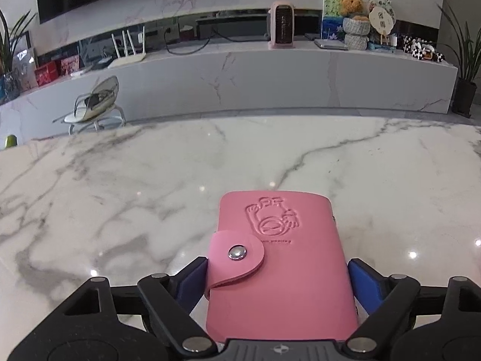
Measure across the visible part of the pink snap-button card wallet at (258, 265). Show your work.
True size ≈ 6.9 cm
Edge pixels: (207, 267), (346, 264)
Apparent size = √((346 − 207)² + (267 − 264)²) = 139 px
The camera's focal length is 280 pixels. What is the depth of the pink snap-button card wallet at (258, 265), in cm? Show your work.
Depth = focal length × true size / apparent size = 280 × 6.9 / 139 = 13.9 cm
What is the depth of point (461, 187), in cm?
25.6
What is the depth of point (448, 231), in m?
0.21
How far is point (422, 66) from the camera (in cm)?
125.8
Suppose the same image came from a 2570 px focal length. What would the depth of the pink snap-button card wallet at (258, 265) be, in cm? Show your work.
Depth = focal length × true size / apparent size = 2570 × 6.9 / 139 = 127.6 cm
